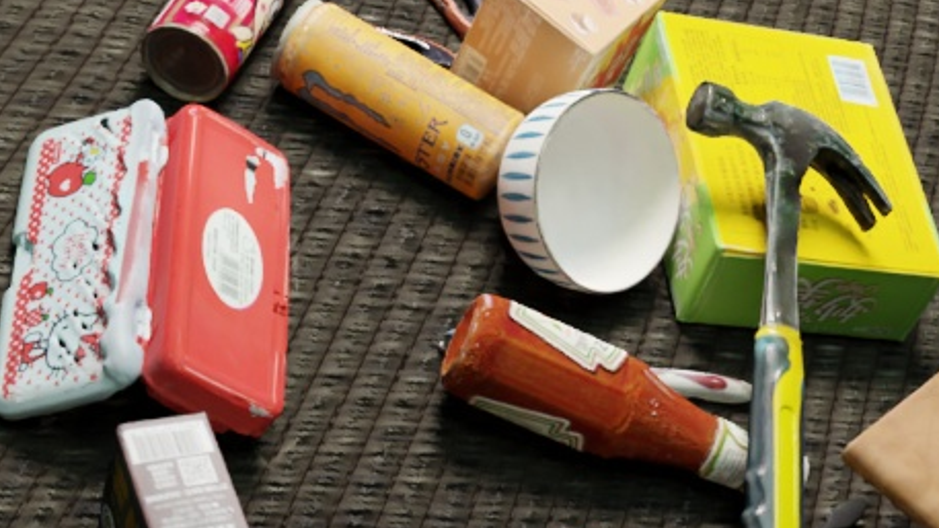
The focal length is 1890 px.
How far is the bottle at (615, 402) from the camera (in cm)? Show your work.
Endpoints: (446, 344), (749, 455)
Real size: about 17.5 cm
Size in the image = sqrt((749 - 446)^2 + (455 - 344)^2) = 323 px
Distance = focal length * real size / size in the image = 1890 * 17.5 / 323 = 102.4 cm
